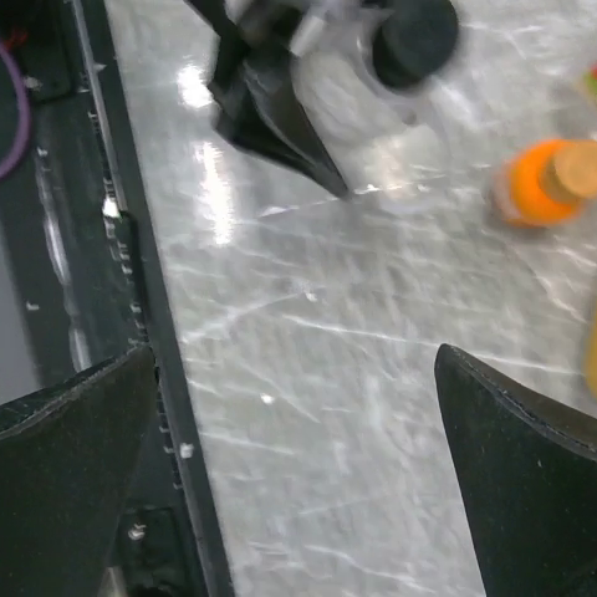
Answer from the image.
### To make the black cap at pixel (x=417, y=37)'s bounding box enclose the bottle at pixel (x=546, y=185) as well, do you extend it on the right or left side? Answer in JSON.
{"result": "right"}

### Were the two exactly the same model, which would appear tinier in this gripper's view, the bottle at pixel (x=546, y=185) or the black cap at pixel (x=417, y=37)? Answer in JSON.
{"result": "the bottle"}

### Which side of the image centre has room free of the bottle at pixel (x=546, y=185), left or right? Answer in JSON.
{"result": "left"}

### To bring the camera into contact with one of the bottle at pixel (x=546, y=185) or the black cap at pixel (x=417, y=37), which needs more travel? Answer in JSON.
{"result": "the bottle"}

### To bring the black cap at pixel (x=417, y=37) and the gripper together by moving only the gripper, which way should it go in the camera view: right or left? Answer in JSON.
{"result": "right"}

